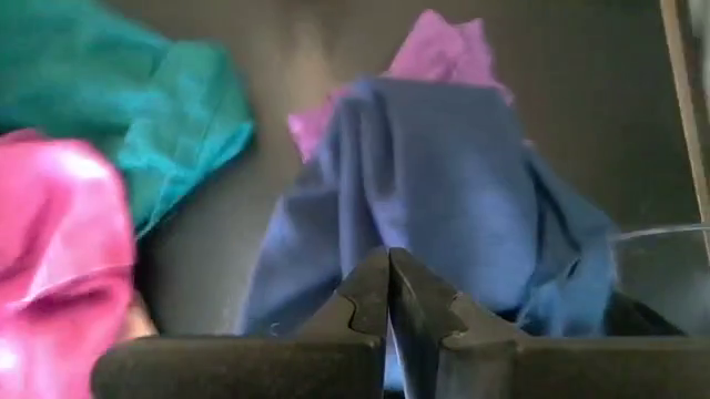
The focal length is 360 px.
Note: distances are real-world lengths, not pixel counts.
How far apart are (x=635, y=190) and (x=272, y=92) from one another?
0.31 metres

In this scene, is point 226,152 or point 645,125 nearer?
point 226,152

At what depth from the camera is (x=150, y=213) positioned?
0.22m

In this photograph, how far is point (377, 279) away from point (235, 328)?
0.21 meters

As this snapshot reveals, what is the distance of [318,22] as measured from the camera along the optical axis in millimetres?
266

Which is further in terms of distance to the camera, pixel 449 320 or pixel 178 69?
pixel 178 69

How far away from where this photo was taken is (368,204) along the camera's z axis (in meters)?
0.16

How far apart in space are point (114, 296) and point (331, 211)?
154 millimetres

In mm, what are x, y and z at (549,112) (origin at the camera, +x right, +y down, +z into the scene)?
(156, -73, 290)

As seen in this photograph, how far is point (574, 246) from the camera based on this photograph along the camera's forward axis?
0.533 ft

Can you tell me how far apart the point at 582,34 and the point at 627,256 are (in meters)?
0.19

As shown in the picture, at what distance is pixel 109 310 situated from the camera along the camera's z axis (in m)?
0.21

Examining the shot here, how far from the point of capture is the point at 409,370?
80 mm

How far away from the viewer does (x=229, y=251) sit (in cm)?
25.9

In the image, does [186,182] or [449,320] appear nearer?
[449,320]

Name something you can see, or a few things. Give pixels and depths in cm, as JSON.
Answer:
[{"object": "purple towel", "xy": [444, 50], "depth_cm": 25.5}]

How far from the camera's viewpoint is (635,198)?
0.984 ft

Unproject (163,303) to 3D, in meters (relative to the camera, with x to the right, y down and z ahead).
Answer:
(-0.137, 0.071, 0.253)
